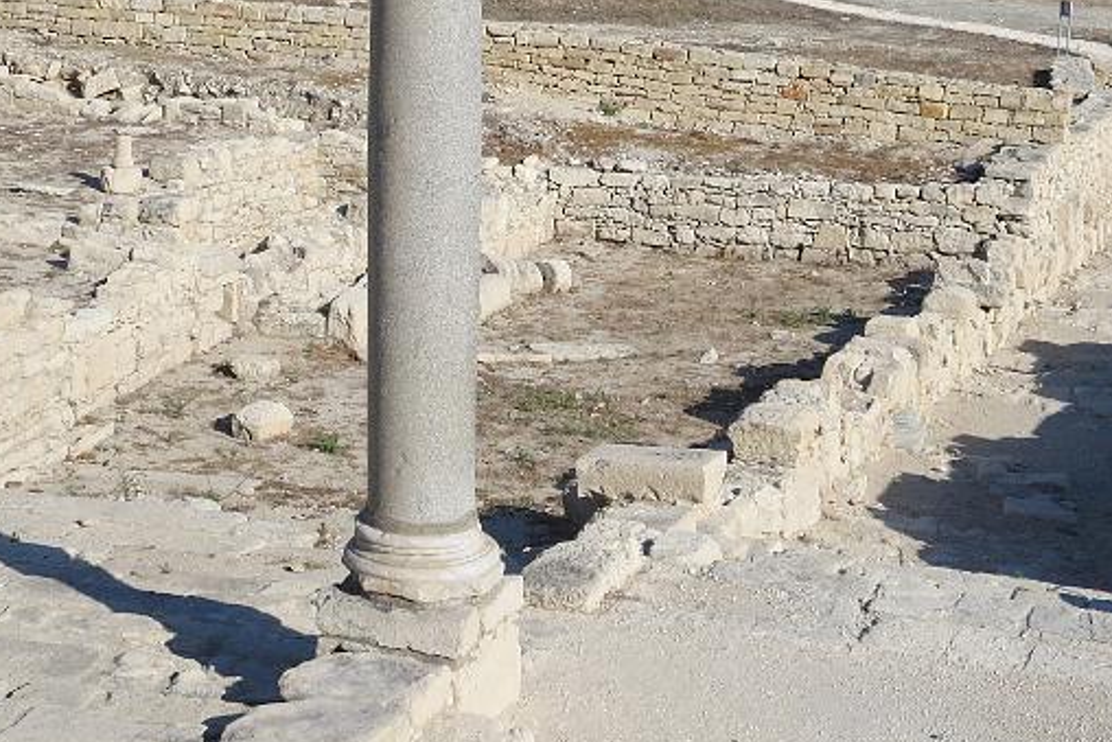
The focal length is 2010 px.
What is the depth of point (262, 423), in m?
10.953
